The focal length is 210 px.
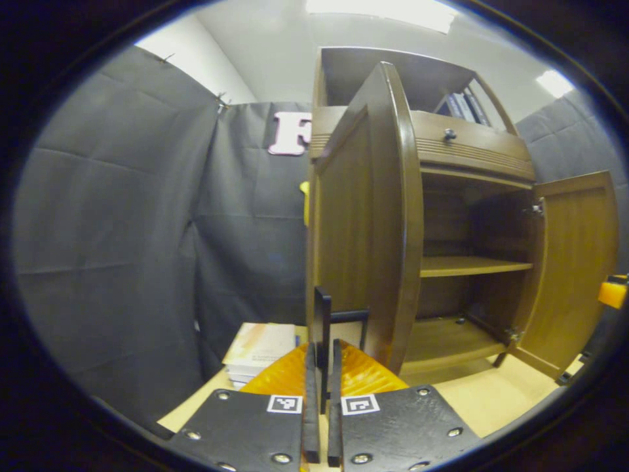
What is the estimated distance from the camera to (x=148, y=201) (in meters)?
0.634

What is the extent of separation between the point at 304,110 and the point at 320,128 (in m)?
1.035

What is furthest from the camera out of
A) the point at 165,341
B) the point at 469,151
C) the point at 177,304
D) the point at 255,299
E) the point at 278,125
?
the point at 278,125

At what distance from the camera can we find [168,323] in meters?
0.639

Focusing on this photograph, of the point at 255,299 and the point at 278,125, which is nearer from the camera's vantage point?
the point at 255,299

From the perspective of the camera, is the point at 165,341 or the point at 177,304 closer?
the point at 165,341

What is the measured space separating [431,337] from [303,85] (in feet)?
10.309

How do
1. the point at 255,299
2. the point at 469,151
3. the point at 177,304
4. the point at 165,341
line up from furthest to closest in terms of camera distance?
the point at 255,299 > the point at 177,304 > the point at 165,341 > the point at 469,151

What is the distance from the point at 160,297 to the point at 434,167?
3.300 ft

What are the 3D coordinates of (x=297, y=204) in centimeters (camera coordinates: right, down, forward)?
(-8.4, -17.7, 103.5)

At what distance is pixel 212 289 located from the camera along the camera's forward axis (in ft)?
2.952

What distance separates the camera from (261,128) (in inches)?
42.28

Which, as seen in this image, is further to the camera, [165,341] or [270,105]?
[270,105]

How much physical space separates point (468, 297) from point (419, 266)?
82.7 cm

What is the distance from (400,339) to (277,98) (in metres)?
3.350

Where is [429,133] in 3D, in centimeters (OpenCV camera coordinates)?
(24.8, -25.6, 35.6)

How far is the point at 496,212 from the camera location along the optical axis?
1.616 ft

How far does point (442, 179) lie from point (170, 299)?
3.432ft

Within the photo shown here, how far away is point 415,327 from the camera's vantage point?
25.20 inches

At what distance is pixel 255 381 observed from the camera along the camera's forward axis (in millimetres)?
76

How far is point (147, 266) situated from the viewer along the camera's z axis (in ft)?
2.002

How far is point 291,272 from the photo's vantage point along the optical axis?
0.989 m

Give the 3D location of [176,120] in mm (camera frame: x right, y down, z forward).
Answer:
(-696, -661, 725)
